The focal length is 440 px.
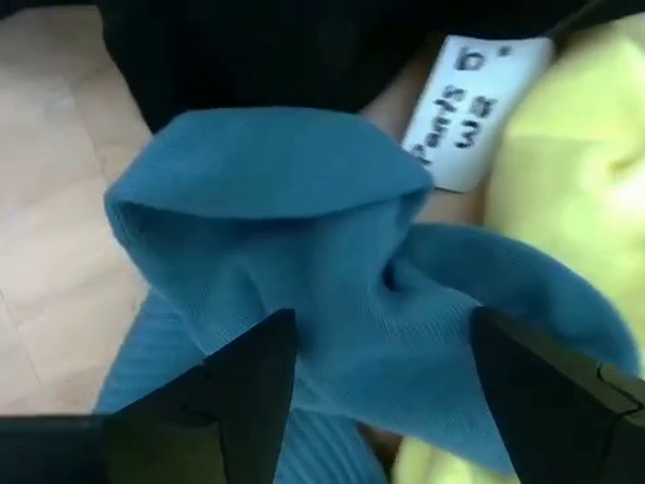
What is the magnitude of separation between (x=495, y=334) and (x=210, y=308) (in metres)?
0.069

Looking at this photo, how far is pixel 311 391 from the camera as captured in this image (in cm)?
11.4

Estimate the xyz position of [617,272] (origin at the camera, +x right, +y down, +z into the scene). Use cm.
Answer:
(7.6, 0.8, 10.9)

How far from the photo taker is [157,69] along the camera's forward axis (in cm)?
13.1

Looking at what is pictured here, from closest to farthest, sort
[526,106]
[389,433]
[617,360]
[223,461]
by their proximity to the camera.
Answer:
[223,461]
[617,360]
[526,106]
[389,433]

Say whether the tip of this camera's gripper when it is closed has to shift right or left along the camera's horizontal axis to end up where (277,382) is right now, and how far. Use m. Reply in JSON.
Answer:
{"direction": "left", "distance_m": 0.024}

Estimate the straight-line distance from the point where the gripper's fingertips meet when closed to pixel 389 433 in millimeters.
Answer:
64

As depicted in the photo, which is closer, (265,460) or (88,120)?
(265,460)

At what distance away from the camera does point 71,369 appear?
152mm

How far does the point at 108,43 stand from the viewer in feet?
0.440

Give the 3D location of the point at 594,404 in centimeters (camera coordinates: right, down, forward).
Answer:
(3.9, 2.3, 6.0)

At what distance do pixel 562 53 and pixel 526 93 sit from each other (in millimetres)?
16

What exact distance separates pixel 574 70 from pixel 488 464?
108 millimetres

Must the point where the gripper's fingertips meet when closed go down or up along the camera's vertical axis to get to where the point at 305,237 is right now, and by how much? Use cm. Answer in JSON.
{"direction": "up", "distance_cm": 2.2}

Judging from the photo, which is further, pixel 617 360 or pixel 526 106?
pixel 526 106

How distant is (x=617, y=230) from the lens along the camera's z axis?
108mm

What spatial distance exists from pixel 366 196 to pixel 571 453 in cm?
5.9

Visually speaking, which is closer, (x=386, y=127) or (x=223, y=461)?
(x=223, y=461)

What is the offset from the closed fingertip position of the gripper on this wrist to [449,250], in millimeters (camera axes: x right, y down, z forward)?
(19, -18, 5)

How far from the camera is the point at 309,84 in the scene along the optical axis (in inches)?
5.22

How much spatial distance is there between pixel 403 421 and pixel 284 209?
0.196 ft

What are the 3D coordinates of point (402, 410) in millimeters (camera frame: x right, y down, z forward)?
(20, 41, 105)

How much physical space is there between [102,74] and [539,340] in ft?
0.473

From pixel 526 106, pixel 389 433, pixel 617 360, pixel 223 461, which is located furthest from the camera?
pixel 389 433

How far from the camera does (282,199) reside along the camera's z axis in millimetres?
92

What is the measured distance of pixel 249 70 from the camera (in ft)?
0.427

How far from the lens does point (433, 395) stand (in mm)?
104
